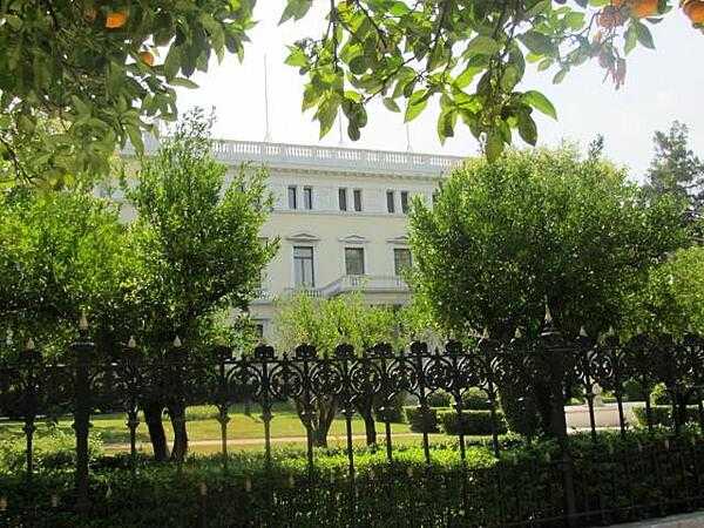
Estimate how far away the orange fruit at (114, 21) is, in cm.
327.1
